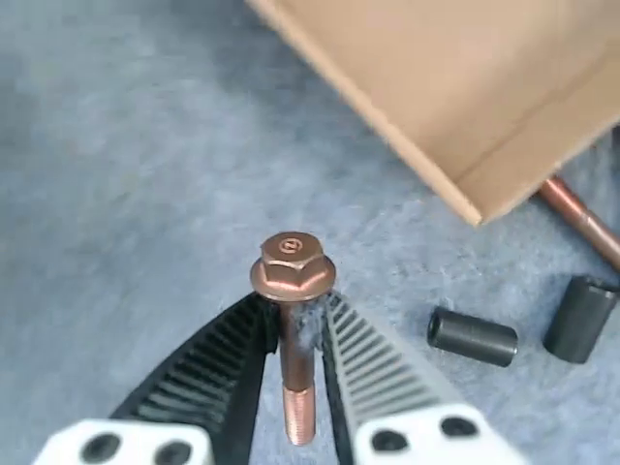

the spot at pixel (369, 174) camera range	188 millimeters
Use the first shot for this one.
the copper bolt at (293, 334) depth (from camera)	119 millimeters
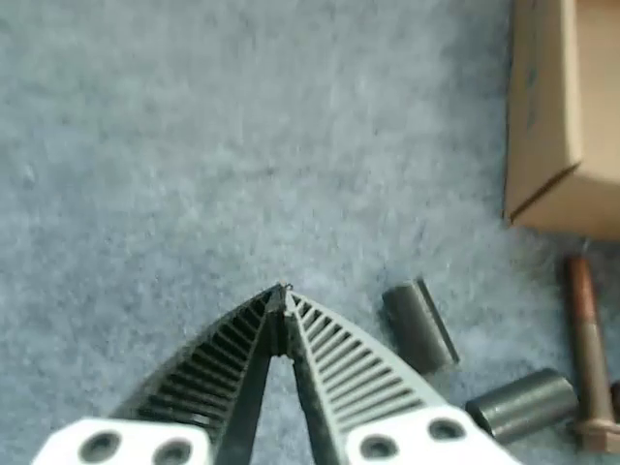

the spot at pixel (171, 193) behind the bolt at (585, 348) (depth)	37 millimeters
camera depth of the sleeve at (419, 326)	160 millimeters
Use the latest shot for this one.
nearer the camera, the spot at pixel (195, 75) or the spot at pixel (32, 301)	the spot at pixel (32, 301)
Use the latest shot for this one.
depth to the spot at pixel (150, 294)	182 millimeters
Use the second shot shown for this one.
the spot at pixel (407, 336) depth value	162 millimeters
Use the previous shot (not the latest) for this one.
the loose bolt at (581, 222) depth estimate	173 millimeters
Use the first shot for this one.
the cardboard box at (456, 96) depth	169 millimeters
